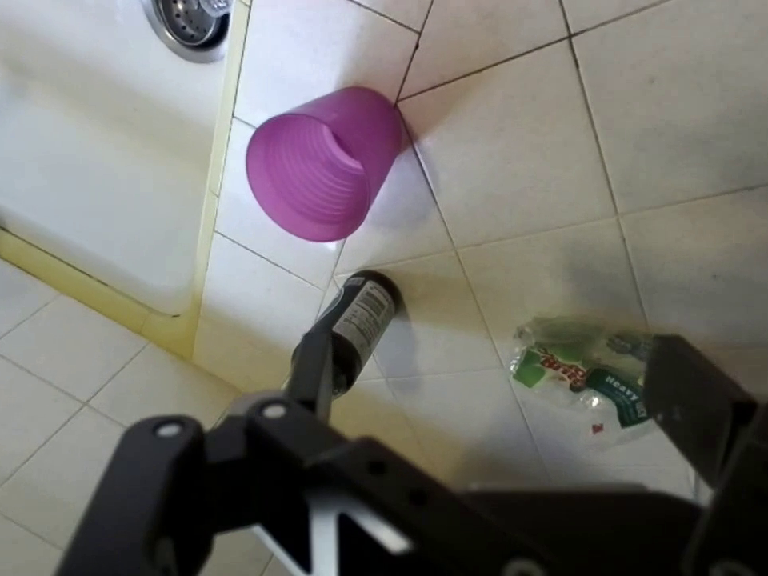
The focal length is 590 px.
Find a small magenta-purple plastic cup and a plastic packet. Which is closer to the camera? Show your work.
Small magenta-purple plastic cup: pixel (322, 150), depth ≈ 32.0 cm
Plastic packet: pixel (582, 357), depth ≈ 39.6 cm
Comparison: 32.0 < 39.6
Answer: small magenta-purple plastic cup
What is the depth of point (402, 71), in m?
0.353
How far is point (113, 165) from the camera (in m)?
0.682
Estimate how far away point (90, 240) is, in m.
0.630
